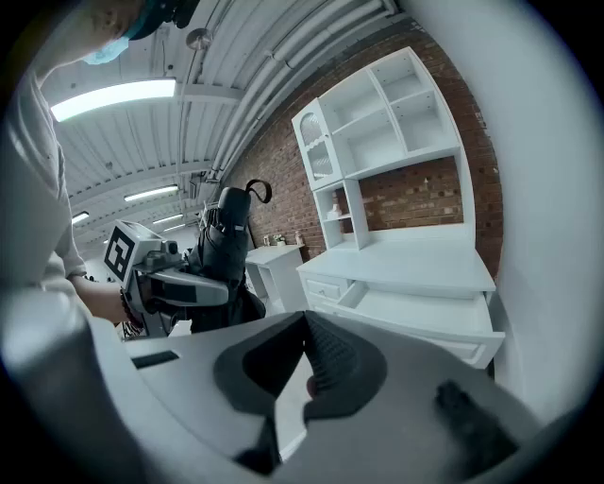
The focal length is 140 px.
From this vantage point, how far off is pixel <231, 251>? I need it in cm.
Approx. 16.8 cm.
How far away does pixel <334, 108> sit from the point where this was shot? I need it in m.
Approx. 0.945 m.
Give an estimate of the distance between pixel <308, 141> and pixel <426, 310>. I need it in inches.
Approx. 51.3 in.
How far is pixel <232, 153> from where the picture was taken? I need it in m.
Approx. 2.252 m.
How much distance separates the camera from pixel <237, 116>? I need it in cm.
Approx. 141.3 cm.
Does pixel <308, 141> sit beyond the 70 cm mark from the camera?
Yes.
